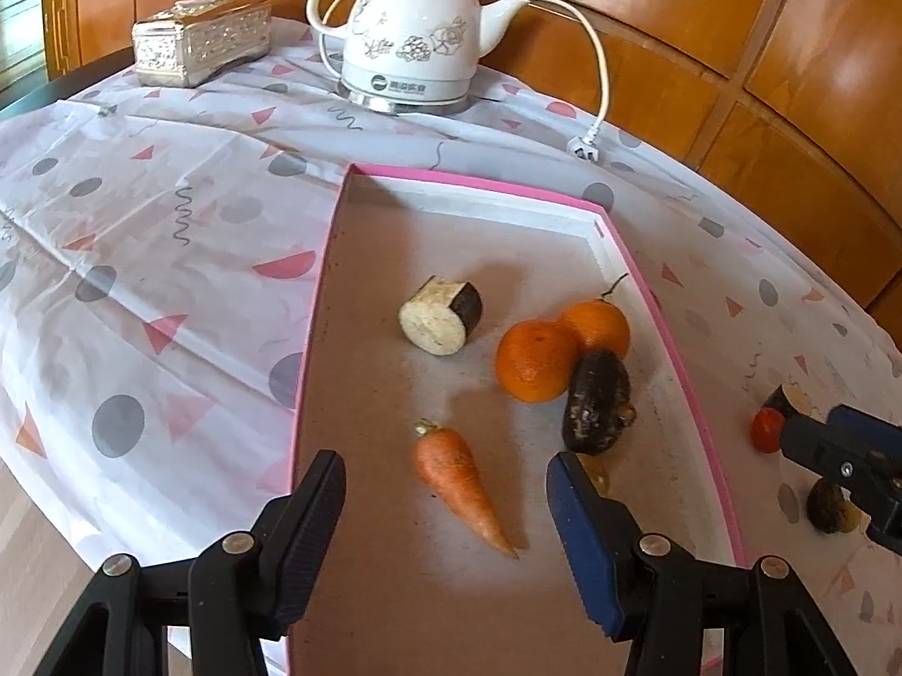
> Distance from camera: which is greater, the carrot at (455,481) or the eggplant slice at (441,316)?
The eggplant slice
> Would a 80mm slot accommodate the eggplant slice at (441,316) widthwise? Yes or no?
Yes
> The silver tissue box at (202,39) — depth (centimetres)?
About 35.2cm
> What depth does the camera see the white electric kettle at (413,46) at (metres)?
About 0.338m
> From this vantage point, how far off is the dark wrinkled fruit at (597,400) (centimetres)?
About 17.1cm
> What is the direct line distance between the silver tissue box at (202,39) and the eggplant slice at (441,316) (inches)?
About 18.7in
